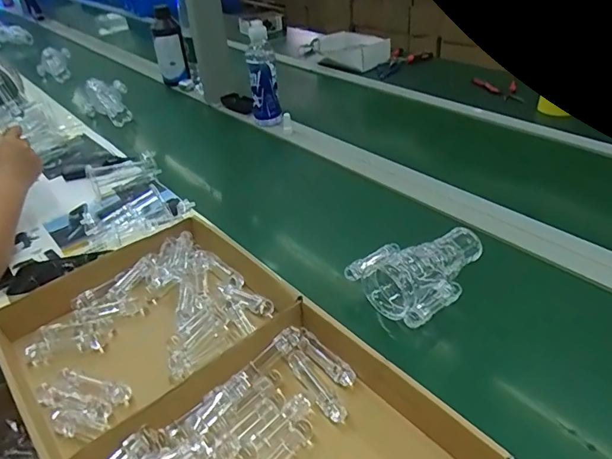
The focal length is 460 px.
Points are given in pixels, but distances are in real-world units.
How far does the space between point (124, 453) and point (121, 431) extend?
0.021 meters

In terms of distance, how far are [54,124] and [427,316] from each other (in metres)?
0.949

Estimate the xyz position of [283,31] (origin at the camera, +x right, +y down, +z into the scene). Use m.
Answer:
(-0.100, -0.889, 2.057)

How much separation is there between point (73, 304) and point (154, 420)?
0.266 meters

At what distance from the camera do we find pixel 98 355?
22.75 inches

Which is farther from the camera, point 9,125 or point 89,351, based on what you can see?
point 9,125

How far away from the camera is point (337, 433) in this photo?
0.468 m

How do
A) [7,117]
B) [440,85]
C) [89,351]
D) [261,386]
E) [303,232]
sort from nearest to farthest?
1. [261,386]
2. [89,351]
3. [7,117]
4. [440,85]
5. [303,232]

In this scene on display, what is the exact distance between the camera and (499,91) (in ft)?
3.990

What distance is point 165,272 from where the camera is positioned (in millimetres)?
638

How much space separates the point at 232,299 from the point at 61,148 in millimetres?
717

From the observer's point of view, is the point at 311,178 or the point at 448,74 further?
the point at 311,178

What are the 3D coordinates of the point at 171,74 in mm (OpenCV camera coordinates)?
(-428, -493, 1453)

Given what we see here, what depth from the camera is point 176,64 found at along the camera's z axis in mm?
1434

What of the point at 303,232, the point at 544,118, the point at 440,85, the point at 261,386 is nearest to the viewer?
the point at 261,386

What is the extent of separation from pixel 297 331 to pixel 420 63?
3.813ft

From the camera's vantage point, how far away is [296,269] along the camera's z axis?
2086 mm

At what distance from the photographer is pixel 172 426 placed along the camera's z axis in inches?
18.47

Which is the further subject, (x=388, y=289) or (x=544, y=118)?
(x=544, y=118)

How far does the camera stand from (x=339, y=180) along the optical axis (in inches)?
65.76

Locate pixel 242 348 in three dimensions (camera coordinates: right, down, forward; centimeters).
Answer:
(-7.1, 13.3, 51.2)

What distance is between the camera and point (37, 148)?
1073 millimetres

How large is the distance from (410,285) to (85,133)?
3.165 ft
